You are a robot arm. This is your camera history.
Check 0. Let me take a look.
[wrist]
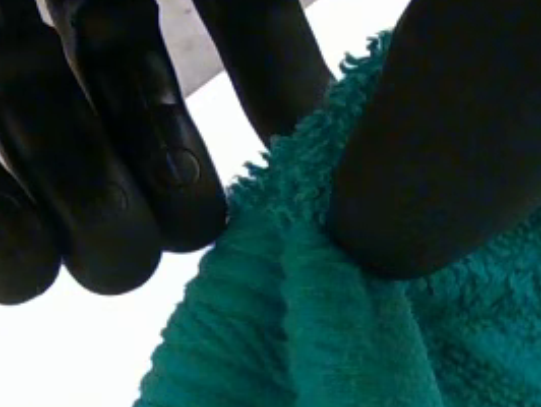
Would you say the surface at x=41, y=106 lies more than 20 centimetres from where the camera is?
nope
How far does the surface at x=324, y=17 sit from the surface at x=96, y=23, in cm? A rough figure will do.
56 centimetres
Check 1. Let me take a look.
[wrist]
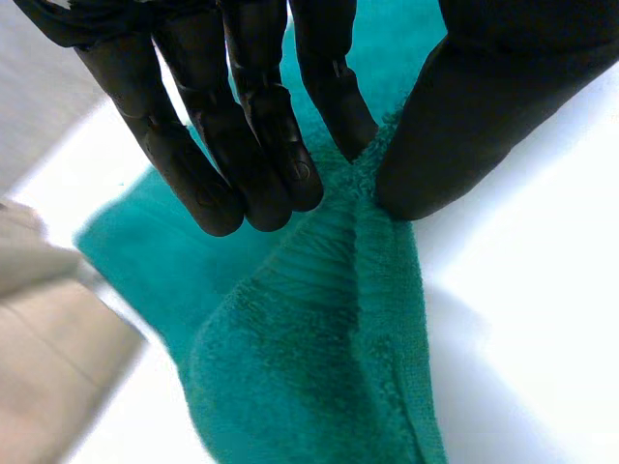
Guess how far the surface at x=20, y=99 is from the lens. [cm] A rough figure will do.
53 centimetres
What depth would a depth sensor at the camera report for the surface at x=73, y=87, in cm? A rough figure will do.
57 centimetres
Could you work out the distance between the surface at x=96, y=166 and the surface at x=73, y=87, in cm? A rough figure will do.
22 centimetres
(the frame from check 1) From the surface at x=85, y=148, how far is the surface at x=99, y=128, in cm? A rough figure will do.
4 centimetres
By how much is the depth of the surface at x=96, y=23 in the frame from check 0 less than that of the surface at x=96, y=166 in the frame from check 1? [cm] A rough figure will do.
31 centimetres
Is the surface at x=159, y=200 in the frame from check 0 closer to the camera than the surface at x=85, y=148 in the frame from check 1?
yep
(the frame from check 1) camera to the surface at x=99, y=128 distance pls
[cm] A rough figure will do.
52 centimetres
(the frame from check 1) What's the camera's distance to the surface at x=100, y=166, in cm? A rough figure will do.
43 centimetres
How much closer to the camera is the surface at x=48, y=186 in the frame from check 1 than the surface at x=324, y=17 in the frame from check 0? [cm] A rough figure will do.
19 centimetres
